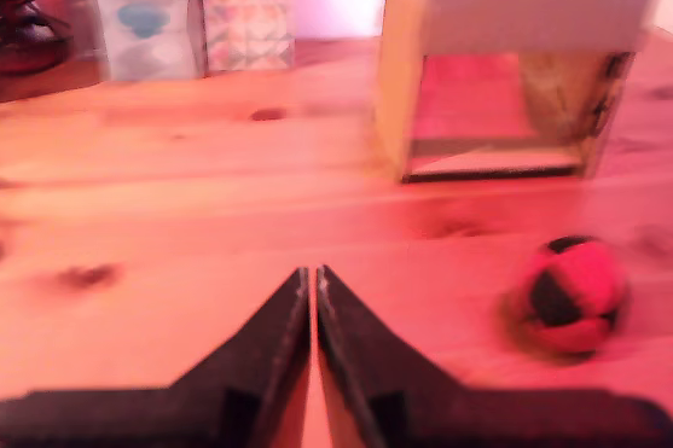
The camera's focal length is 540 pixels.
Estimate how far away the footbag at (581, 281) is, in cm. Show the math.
Actual size ≈ 6.3 cm
Opposite edges: (542, 345), (605, 245)
Size in pixels = √((605 - 542)² + (345 - 245)²) = 118 px
Distance = focal length × actual size / size in pixels = 540 × 6.3 / 118 = 28.8 cm
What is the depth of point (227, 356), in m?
0.09
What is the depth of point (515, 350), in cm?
29.0
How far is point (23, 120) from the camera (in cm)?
52.8
